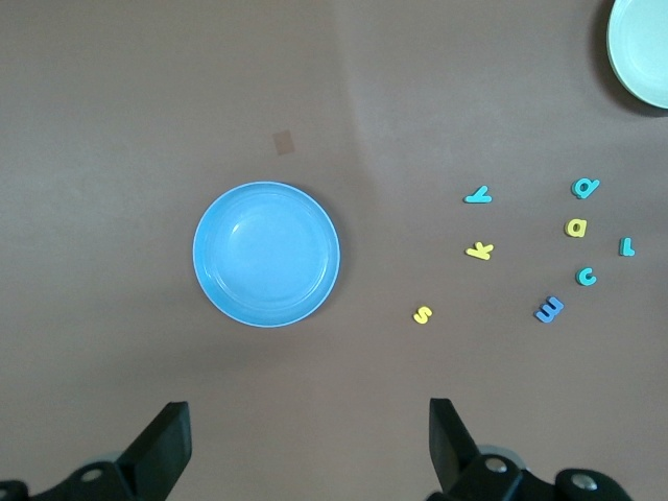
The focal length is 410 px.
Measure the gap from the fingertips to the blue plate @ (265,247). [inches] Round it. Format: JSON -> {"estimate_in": 16}
